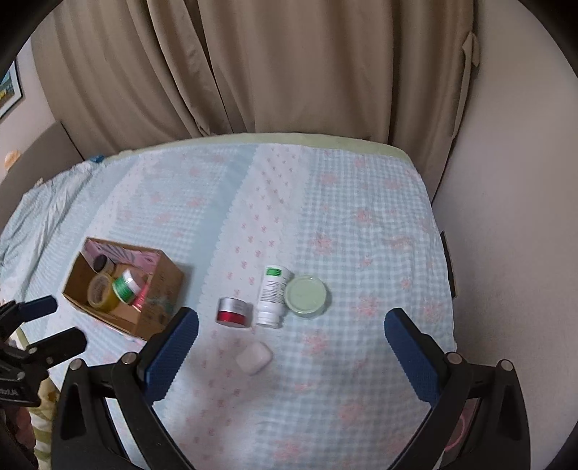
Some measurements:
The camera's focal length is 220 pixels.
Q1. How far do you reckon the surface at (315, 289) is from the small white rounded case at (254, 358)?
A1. roughly 6.2 inches

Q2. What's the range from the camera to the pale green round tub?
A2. Approximately 13.9 inches.

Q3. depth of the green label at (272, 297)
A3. 14.0 inches, roughly.

